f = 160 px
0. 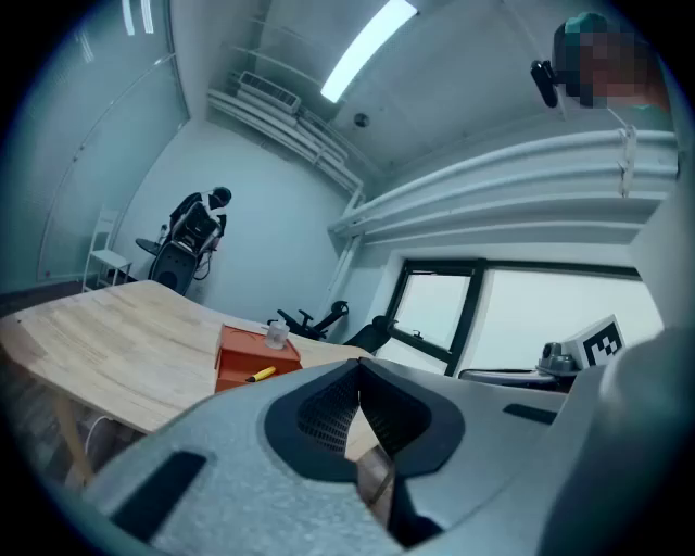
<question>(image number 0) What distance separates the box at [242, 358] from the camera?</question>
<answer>37 centimetres.</answer>
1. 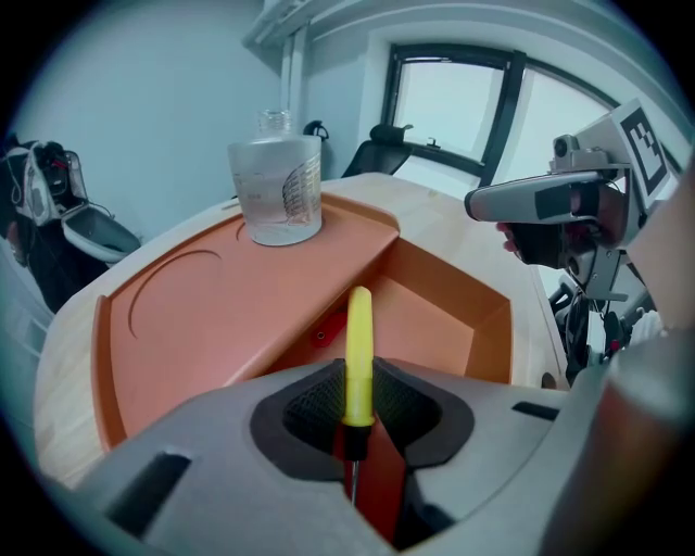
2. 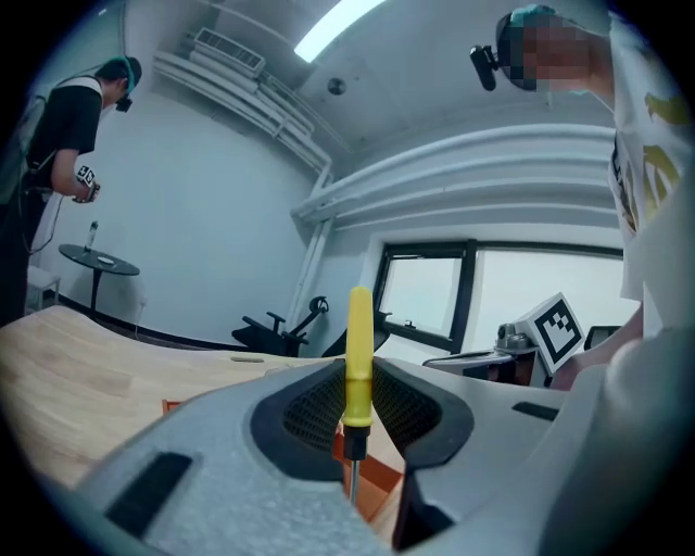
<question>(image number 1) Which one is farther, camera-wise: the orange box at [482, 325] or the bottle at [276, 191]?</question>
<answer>Looks like the orange box.</answer>
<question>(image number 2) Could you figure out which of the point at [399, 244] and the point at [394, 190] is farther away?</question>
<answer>The point at [399, 244] sits farther back.</answer>
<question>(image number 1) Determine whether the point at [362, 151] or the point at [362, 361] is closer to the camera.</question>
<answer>It looks like the point at [362, 361] is nearer.</answer>
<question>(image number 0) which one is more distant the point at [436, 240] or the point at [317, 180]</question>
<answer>The point at [317, 180] is more distant.</answer>
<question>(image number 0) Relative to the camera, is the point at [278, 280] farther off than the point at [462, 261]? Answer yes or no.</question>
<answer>Yes</answer>
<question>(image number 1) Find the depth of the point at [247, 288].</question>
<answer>The depth is 9 centimetres.</answer>
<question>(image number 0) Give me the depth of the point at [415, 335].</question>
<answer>Approximately 156 centimetres.</answer>
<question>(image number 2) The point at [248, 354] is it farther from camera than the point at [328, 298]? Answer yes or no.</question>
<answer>No</answer>
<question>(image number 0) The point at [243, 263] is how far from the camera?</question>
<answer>I'd say 199 centimetres.</answer>
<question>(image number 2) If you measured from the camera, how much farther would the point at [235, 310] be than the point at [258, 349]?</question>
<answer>by 43 centimetres</answer>
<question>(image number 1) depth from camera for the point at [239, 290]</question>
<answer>The camera is 9 centimetres from the point at [239, 290].</answer>
